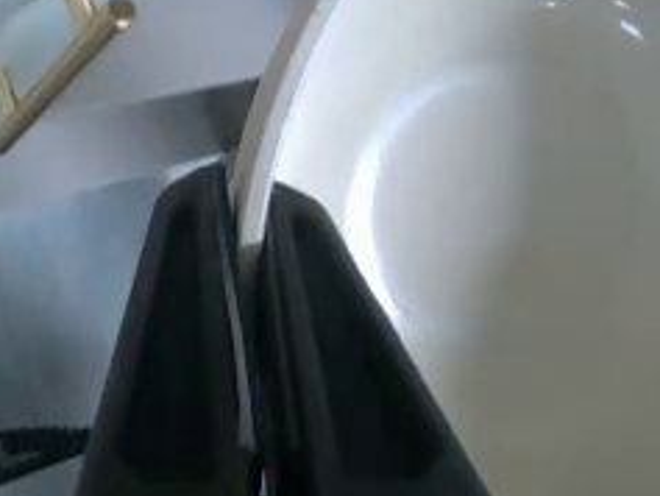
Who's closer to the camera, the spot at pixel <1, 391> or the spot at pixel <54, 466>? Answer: the spot at pixel <54, 466>
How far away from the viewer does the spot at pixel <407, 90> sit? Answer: 17.2 centimetres
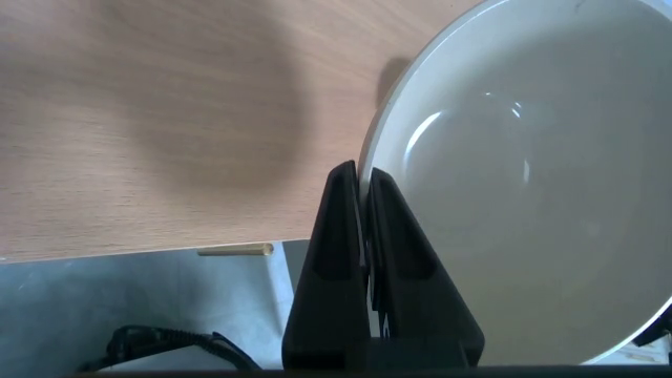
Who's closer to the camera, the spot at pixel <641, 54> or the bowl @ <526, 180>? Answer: the spot at pixel <641, 54>
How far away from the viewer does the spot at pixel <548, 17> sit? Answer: 13.2 centimetres
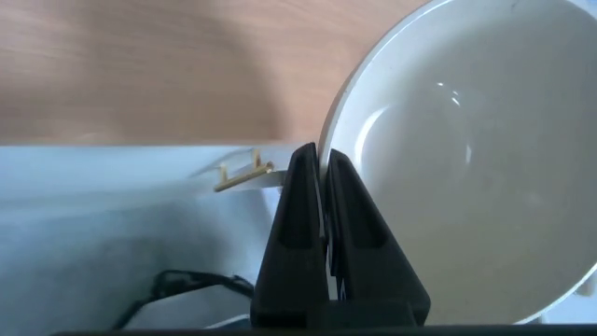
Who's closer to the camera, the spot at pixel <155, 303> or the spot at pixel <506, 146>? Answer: the spot at pixel <506, 146>
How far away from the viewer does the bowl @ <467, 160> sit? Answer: 17.4 centimetres
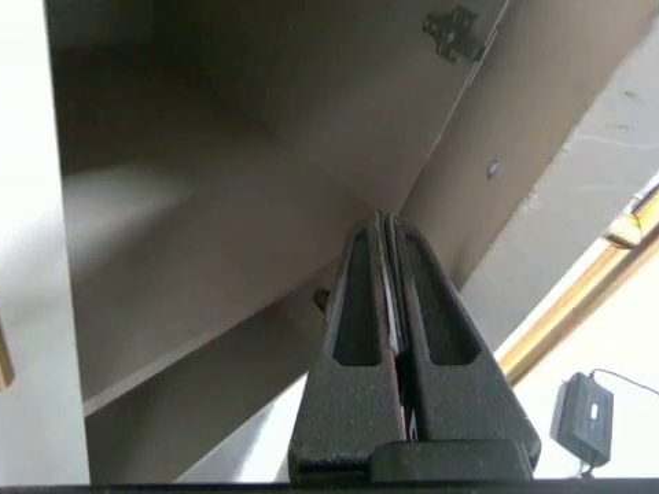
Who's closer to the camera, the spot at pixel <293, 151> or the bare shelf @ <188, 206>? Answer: the bare shelf @ <188, 206>
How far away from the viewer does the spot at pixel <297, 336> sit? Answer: 70.9 centimetres
